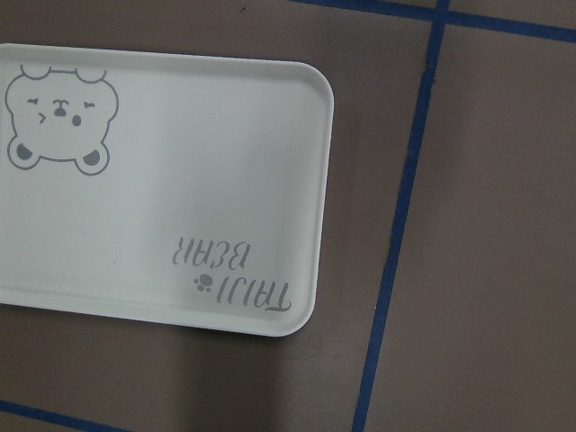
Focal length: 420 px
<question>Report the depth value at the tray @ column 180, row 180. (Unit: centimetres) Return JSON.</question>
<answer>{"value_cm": 35.3}</answer>
